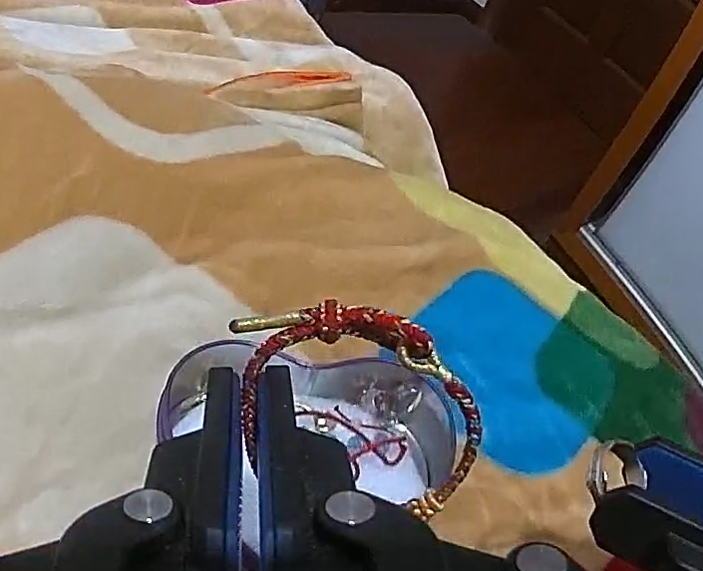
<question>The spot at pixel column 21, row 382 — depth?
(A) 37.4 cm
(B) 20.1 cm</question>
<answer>B</answer>
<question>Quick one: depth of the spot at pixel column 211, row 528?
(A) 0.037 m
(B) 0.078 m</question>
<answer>B</answer>
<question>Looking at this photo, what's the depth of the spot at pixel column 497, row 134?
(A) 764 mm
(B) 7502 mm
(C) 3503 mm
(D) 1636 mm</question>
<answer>D</answer>
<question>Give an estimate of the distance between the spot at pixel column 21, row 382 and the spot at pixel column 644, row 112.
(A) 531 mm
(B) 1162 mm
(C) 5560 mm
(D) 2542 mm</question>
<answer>B</answer>
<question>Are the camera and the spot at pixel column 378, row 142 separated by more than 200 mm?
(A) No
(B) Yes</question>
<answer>B</answer>
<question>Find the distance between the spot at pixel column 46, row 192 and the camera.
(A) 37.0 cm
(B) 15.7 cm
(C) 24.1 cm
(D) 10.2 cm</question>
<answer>C</answer>
